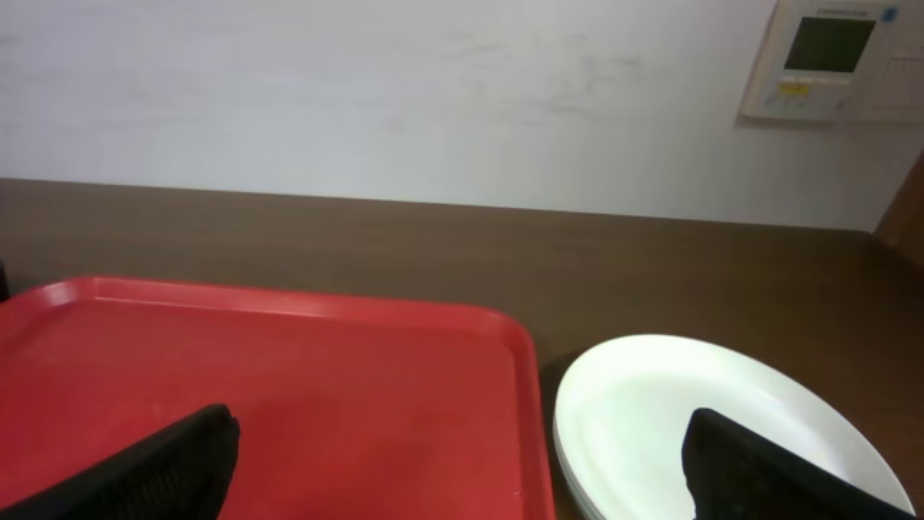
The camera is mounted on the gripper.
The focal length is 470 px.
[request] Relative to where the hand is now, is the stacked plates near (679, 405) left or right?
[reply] From what I can see, right.
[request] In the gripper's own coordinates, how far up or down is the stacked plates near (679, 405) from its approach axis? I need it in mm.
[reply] It's 157 millimetres down.
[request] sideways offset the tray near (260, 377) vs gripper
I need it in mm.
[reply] About 142 millimetres left, I think.
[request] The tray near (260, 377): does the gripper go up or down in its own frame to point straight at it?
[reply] Shift down.
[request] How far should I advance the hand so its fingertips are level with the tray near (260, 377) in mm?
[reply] About 195 millimetres along the axis.
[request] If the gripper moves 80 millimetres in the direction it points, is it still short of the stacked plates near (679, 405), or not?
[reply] yep
